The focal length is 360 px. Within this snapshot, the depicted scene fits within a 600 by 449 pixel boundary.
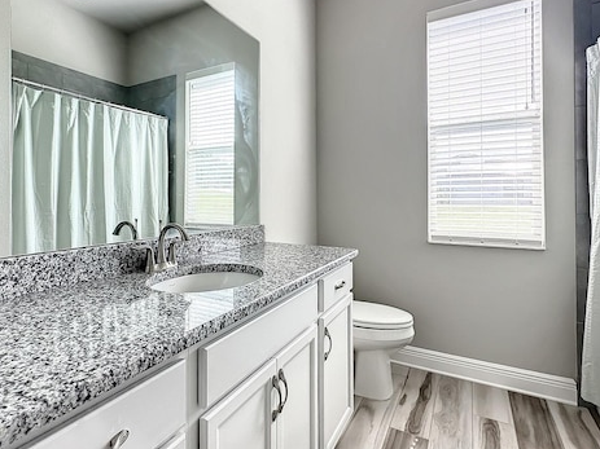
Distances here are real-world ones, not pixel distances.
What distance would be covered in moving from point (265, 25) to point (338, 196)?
1.20 meters

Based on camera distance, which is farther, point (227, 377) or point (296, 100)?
point (296, 100)

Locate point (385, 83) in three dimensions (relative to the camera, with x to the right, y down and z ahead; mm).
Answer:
(542, -922, 2347)

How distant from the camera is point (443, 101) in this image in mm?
2234

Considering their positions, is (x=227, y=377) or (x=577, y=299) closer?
(x=227, y=377)

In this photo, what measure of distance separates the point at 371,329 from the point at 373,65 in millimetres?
1639

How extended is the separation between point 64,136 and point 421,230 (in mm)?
1987

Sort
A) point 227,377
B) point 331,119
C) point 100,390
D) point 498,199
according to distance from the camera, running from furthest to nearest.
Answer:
point 331,119, point 498,199, point 227,377, point 100,390

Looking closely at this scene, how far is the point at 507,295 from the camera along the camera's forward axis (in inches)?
86.2

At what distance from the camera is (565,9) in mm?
1952

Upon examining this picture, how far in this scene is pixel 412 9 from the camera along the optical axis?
2.26 meters

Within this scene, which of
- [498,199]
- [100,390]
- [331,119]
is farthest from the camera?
[331,119]

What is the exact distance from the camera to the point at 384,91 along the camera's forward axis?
2355mm

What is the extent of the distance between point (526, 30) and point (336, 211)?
148 centimetres

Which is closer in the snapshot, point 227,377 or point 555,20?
point 227,377

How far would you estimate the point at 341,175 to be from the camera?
8.29ft

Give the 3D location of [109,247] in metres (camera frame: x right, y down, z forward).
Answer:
(-0.60, 0.07, 1.08)

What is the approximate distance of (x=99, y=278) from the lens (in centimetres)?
104

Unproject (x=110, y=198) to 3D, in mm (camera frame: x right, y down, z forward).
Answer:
(-624, -87, 1130)

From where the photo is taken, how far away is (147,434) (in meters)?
0.61

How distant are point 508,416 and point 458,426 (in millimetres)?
298

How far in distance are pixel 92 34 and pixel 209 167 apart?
677 millimetres

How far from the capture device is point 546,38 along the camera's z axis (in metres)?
1.99
